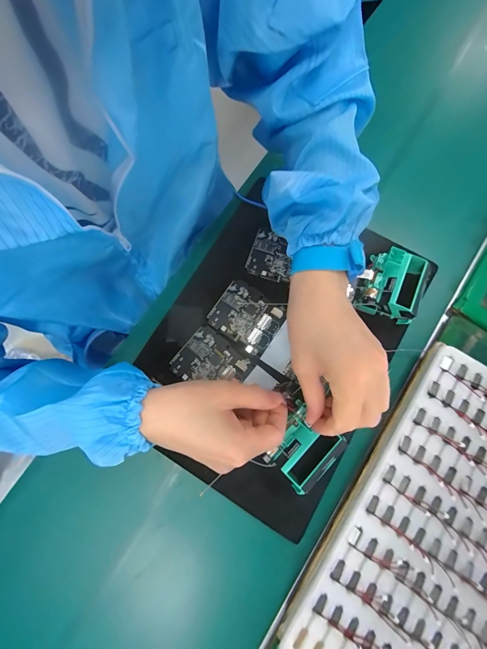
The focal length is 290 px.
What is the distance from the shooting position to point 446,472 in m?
0.269

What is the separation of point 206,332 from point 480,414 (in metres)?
0.287

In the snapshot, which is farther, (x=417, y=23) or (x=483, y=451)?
(x=417, y=23)

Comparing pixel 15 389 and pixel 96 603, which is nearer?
pixel 15 389

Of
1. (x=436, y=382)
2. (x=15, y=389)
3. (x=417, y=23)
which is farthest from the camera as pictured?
(x=417, y=23)

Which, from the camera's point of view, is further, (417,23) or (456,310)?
(417,23)

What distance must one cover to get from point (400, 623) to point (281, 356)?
0.813 feet

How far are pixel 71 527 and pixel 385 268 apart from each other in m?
0.589

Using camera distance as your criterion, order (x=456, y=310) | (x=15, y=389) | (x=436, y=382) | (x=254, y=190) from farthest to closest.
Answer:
(x=254, y=190), (x=456, y=310), (x=436, y=382), (x=15, y=389)

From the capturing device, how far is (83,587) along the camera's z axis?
0.418 meters

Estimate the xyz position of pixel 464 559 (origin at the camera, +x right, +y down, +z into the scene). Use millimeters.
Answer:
(192, 204, 251)

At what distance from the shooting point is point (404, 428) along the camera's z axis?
0.916 ft

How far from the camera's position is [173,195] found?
283mm

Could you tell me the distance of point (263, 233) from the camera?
360 mm

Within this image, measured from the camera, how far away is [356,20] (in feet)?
0.804

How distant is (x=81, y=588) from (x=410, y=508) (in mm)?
465

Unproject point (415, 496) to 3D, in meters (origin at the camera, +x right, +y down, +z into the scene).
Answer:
(0.157, 0.157, 0.264)

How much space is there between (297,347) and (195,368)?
136 mm

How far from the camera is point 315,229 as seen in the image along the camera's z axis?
0.762ft

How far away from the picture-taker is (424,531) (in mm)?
258

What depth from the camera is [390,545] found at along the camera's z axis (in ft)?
0.839

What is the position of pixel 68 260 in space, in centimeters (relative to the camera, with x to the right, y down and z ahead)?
(-14.8, -5.4, 24.4)

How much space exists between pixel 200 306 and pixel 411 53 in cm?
98.3
